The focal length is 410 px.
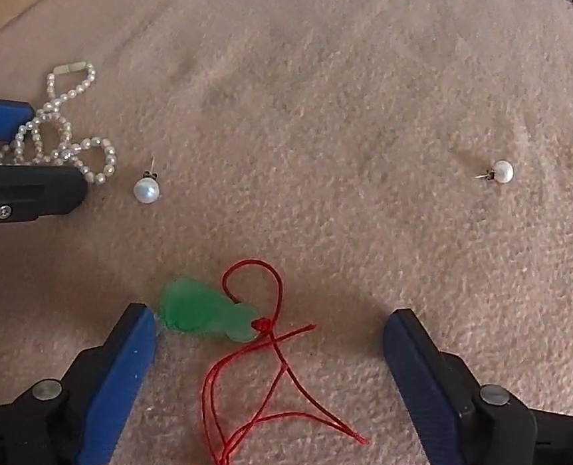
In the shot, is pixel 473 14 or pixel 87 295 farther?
pixel 473 14

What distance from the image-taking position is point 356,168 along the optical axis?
14.4cm

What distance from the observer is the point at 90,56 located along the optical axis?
0.165 m

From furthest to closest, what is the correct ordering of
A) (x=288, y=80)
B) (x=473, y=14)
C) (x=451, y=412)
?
(x=473, y=14), (x=288, y=80), (x=451, y=412)

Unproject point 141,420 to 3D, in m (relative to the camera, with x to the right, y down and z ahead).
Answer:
(-0.043, 0.058, 0.109)

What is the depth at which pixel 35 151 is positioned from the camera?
0.468 ft

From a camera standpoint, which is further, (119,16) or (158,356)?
(119,16)

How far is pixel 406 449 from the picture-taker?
0.352ft

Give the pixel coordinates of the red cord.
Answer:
(262, 398)

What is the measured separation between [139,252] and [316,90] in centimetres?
9.3

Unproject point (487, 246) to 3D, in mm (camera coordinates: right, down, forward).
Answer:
(71, 6, 132)

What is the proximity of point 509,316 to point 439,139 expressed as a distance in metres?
0.072

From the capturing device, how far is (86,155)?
14.3cm

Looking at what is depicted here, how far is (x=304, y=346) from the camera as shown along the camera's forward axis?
0.119 meters

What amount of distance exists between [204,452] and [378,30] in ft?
0.614

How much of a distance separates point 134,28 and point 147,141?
0.244 ft

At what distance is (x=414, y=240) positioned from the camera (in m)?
0.133

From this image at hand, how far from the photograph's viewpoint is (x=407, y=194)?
0.140 metres
